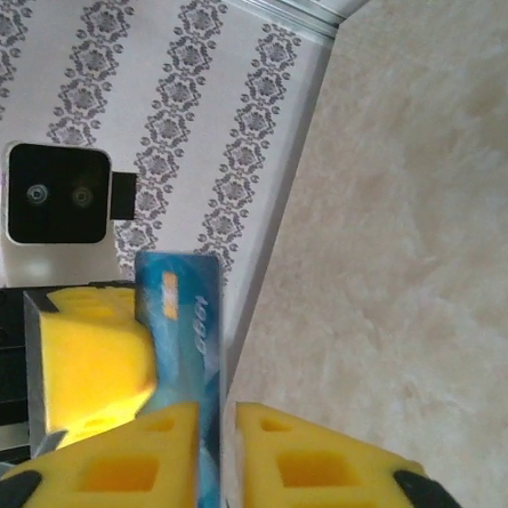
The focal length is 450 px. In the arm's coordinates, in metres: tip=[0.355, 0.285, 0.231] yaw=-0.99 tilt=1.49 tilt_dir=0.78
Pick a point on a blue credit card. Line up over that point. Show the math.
Blue credit card: pixel (176, 284)
Spot straight below the gripper: (219, 424)
Gap right in the picture ~ 0.010 m (as if seen from straight overhead; perspective puts the point's pixel left of the landing spot)
Gap up in the picture ~ 0.027 m
Picture right, in the arm's axes = (cos(yaw), sin(yaw)) = (cos(-0.99), sin(-0.99)) = (0.549, -0.836)
Picture up, in the arm's axes = (-sin(yaw), cos(yaw)) = (0.836, 0.549)
Move = gap right * picture right + gap up * picture up = 0.010 * (0.549, -0.836) + 0.027 * (0.836, 0.549) = (0.028, 0.006) m
New position = tip + move = (0.355, 0.285) + (0.028, 0.006) = (0.383, 0.291) m
Distance to move = sqrt(0.028**2 + 0.006**2) = 0.029 m
Lined up before moving (within 0.02 m)? 0.029 >= 0.02, so no
